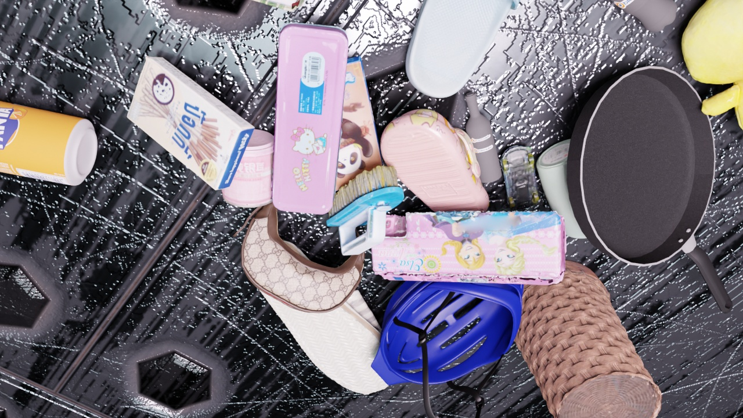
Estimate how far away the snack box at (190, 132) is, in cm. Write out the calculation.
Edge pixels: (137, 83), (239, 162)
Actual size parallel to the image plane ≈ 14.4 cm
Apparent size = sqrt((239 - 137)^2 + (162 - 83)^2) = 129 px
Focal length ≈ 530 px
Depth = focal length * actual size / apparent size = 530 * 14.4 / 129 = 59.2 cm
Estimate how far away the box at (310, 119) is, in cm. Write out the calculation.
Edge pixels: (315, 25), (298, 212)
Actual size parallel to the image plane ≈ 21.0 cm
Apparent size = sqrt((315 - 298)^2 + (212 - 25)^2) = 188 px
Depth = focal length * actual size / apparent size = 530 * 21.0 / 188 = 59.2 cm
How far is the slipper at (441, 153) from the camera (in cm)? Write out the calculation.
Edge pixels: (395, 118), (486, 210)
Actual size parallel to the image plane ≈ 15.5 cm
Apparent size = sqrt((486 - 395)^2 + (210 - 118)^2) = 129 px
Depth = focal length * actual size / apparent size = 530 * 15.5 / 129 = 63.7 cm
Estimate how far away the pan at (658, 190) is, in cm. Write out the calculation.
Edge pixels: (635, 69), (726, 312)
Actual size parallel to the image plane ≈ 31.2 cm
Apparent size = sqrt((726 - 635)^2 + (312 - 69)^2) = 259 px
Depth = focal length * actual size / apparent size = 530 * 31.2 / 259 = 63.8 cm
